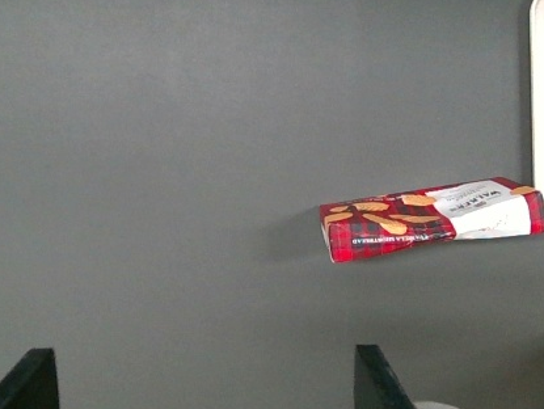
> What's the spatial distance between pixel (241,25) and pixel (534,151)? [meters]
I get 0.362 meters.
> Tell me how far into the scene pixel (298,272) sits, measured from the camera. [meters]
The camera is 0.623 meters from pixel (298,272).
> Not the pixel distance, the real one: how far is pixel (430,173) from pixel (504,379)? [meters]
About 0.265 meters.
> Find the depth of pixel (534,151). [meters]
Pixel (534,151) sits about 0.589 meters away.
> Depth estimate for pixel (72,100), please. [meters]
Around 0.601 meters.
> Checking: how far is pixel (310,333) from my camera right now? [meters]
Looks like 0.633 meters.
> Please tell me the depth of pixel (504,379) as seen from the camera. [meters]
0.632 meters, roughly.
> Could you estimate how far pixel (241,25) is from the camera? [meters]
Its depth is about 0.583 meters.
